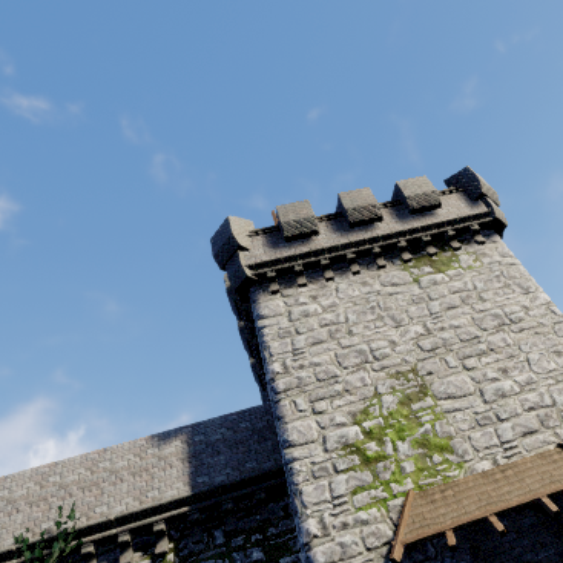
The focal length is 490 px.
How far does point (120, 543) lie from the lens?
14.9 metres

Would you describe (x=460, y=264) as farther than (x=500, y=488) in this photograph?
Yes

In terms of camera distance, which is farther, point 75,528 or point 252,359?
point 252,359

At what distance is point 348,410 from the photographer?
44.9ft

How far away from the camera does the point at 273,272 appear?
59.1 ft

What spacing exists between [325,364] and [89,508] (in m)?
8.29

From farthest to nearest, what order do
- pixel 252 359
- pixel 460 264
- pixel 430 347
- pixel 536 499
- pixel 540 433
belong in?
pixel 252 359
pixel 460 264
pixel 430 347
pixel 540 433
pixel 536 499

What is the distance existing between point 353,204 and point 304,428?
30.7ft

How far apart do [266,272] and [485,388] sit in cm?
861

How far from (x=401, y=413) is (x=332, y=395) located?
208 centimetres

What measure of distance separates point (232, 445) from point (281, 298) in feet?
16.9

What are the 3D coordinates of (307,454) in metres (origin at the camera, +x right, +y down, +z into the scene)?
(0.76, 4.62, 12.94)

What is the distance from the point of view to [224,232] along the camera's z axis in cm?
1952

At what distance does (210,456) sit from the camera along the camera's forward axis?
16244 mm

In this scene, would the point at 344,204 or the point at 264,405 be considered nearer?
the point at 264,405

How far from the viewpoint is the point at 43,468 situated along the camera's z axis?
56.1 feet

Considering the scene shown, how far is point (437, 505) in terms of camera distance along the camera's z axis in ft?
35.8

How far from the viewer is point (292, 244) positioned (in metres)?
18.8

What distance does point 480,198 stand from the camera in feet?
62.6

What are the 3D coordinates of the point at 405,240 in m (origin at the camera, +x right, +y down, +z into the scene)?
(4.78, -1.55, 18.15)

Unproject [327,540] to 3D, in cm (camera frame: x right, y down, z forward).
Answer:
(112, 608, 1126)

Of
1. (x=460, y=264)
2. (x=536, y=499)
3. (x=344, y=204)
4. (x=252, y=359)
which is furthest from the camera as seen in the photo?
(x=252, y=359)

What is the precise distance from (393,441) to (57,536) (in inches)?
397
